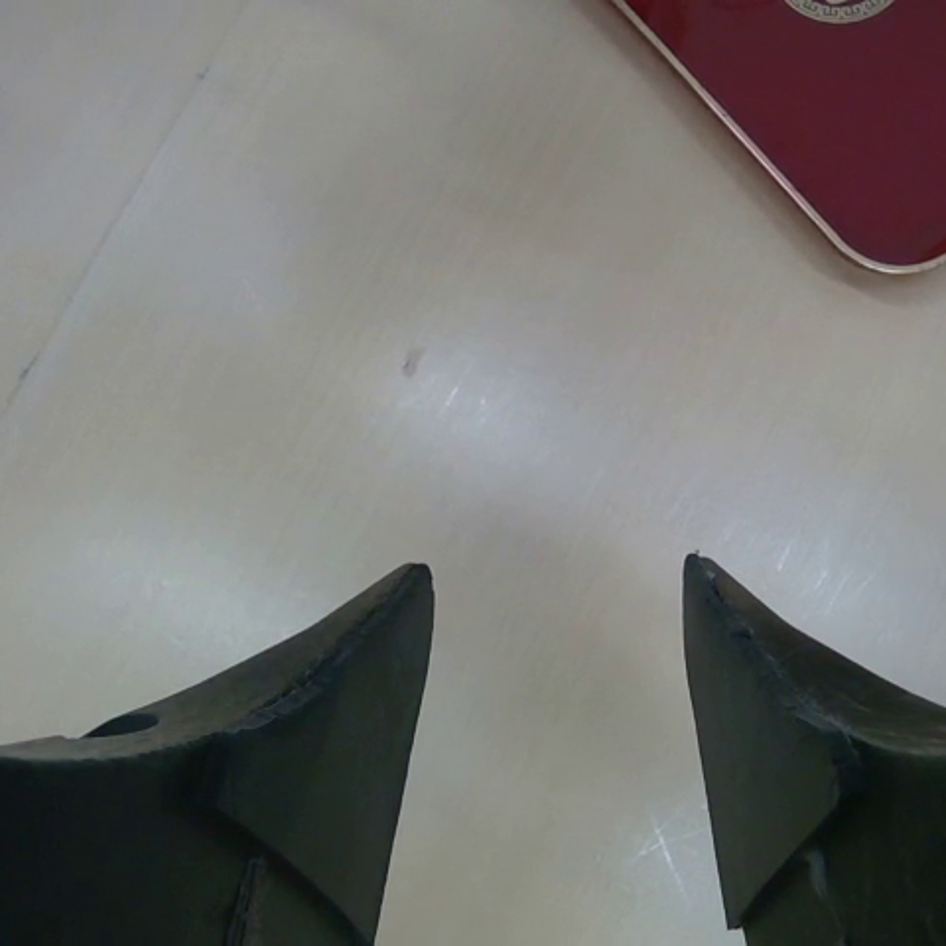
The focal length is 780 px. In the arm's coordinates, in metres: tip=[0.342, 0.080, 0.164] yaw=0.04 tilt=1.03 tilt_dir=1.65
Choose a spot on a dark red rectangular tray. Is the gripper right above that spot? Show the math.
Dark red rectangular tray: at (905, 117)
Where the gripper would land: (596, 590)
Gap right in the picture ≈ 0.120 m
Gap up in the picture ≈ 0.172 m
Picture right, in the arm's axes = (cos(yaw), sin(yaw)) = (cos(0.04), sin(0.04)) = (0.999, 0.040)
Picture up, in the arm's axes = (-sin(yaw), cos(yaw)) = (-0.040, 0.999)
Move = gap right · picture right + gap up · picture up = 0.120 · (0.999, 0.040) + 0.172 · (-0.040, 0.999) = (0.113, 0.177) m
New position = tip + move = (0.342, 0.080) + (0.113, 0.177) = (0.455, 0.257) m
Length of the move = √(0.113² + 0.177²) = 0.210 m
Lined up (within 0.02 m)? 0.210 ≥ 0.02, so no
